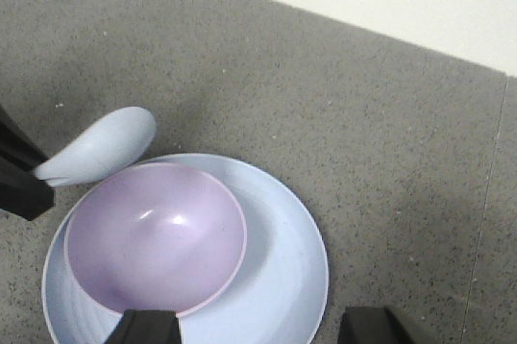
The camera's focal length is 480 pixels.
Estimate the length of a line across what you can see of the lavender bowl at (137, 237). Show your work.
Real size ≈ 13.4 cm
Opposite edges: (66, 236), (245, 241)
Size in pixels = sqrt((245 - 66)^2 + (241 - 236)^2) = 179 px
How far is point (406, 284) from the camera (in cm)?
41.8
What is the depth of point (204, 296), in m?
0.364
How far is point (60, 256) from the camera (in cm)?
38.3
